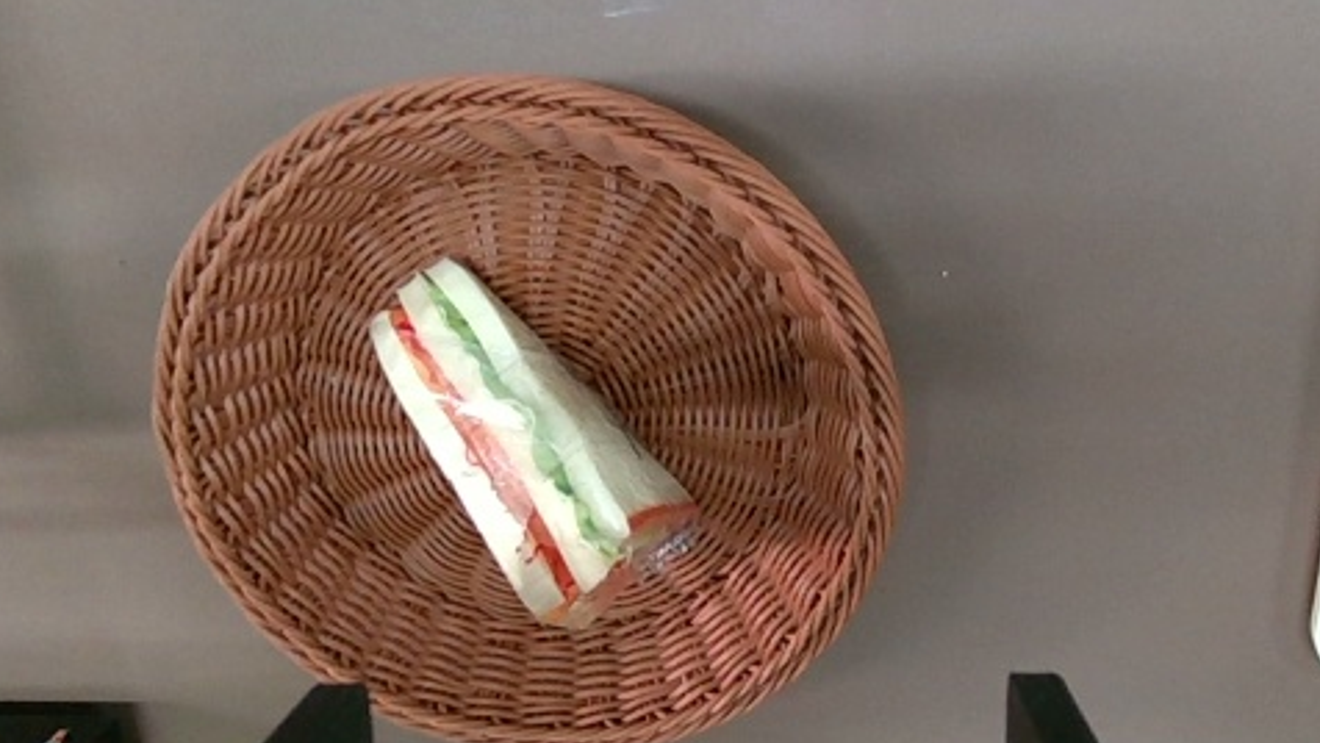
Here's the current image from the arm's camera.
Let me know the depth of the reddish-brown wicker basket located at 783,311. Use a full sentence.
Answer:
The z-distance from the camera to the reddish-brown wicker basket located at 783,311 is 445 millimeters.
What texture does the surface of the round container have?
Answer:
Woven wicker texture
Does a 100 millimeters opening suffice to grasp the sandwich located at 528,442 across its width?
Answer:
Yes.
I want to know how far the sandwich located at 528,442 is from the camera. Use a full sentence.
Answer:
Along the camera's viewing axis, the sandwich located at 528,442 is 382 millimeters out.
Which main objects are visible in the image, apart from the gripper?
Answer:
A wrapped sandwich and a wicker basket
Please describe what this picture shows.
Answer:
A wrapped sandwich with green and red fillings lies in a round, reddish-brown wicker basket on a grey surface.
